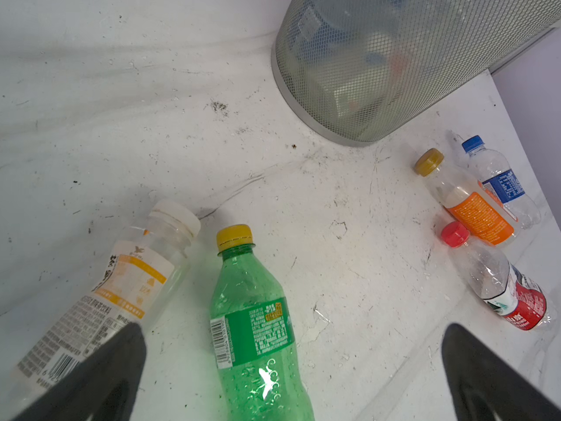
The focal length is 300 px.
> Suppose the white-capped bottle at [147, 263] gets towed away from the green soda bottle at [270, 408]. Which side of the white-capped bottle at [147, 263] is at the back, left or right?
right
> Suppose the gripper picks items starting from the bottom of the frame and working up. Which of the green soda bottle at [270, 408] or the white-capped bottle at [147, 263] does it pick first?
the green soda bottle
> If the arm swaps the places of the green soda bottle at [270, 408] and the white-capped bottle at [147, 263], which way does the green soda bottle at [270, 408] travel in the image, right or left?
left
